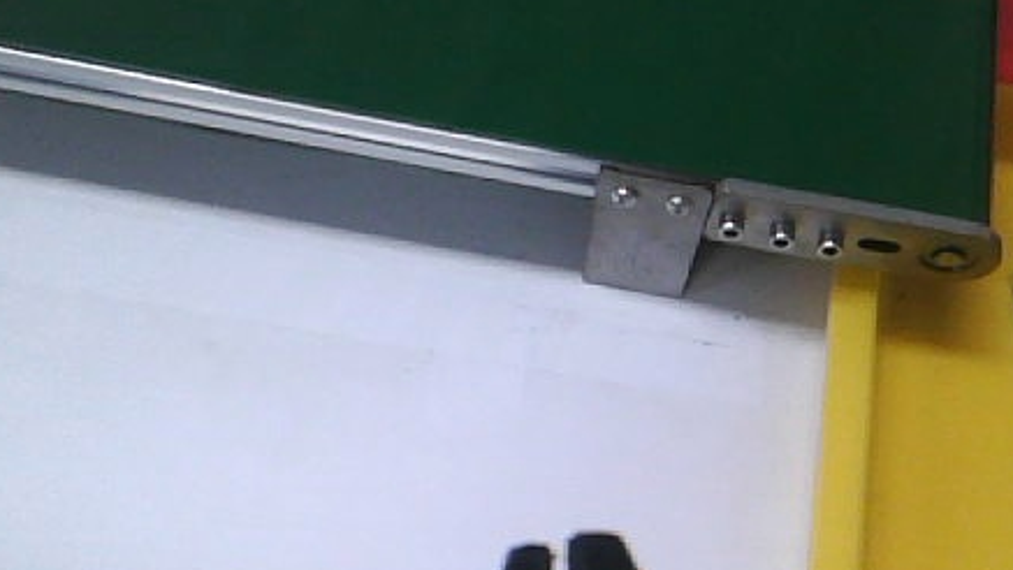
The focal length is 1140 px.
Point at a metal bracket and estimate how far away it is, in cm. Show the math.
Position in the image: (647, 216)
Edge pixels: (592, 223), (699, 242)
Apparent size = √((699 - 592)² + (242 - 223)²) = 109 px
Real size ≈ 3.3 cm
Distance from the camera = focal length × real size / apparent size = 1140 × 3.3 / 109 = 34.5 cm
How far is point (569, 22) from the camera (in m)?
0.338
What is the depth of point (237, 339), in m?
0.367
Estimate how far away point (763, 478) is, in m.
0.354
